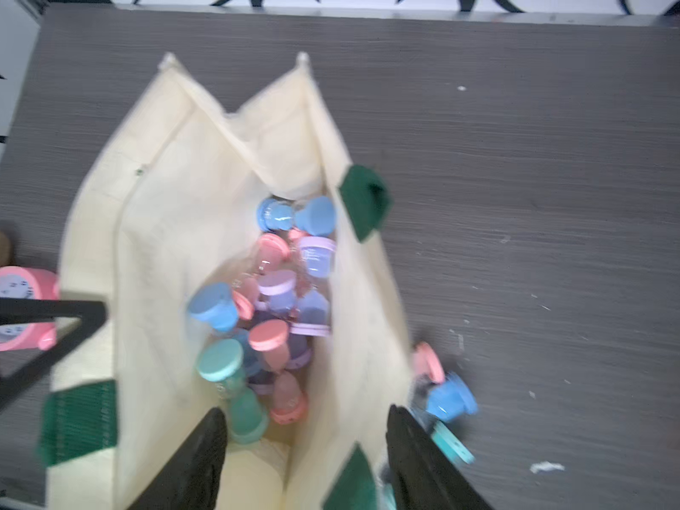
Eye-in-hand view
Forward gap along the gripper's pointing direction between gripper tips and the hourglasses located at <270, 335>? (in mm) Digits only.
159
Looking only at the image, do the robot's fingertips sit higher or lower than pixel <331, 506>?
higher
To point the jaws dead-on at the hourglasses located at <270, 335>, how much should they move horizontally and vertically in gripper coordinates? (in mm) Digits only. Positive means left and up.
48, -105
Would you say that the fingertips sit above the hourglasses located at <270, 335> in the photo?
no
